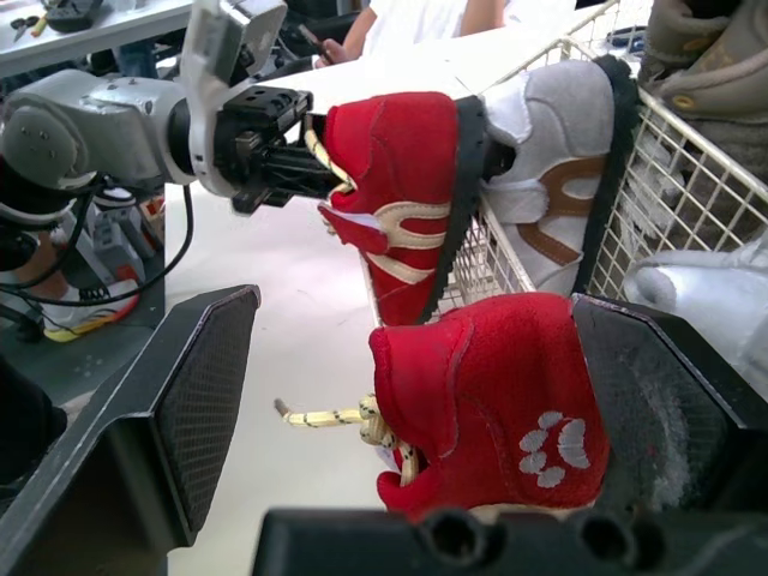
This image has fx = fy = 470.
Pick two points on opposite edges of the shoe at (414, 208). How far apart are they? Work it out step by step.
True span ≈ 7.6 cm
Edges: (319, 208), (473, 208)
Span in pixels = 473 − 319 = 154 px
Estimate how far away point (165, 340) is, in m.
0.070
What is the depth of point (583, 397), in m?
0.112
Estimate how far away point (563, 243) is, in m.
0.255
